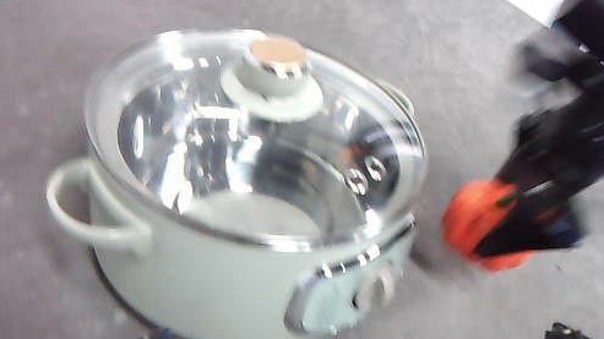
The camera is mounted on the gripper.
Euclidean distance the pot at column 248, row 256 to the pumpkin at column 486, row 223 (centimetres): 21.6
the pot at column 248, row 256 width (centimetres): 23.5
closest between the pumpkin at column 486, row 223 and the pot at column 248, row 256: pot
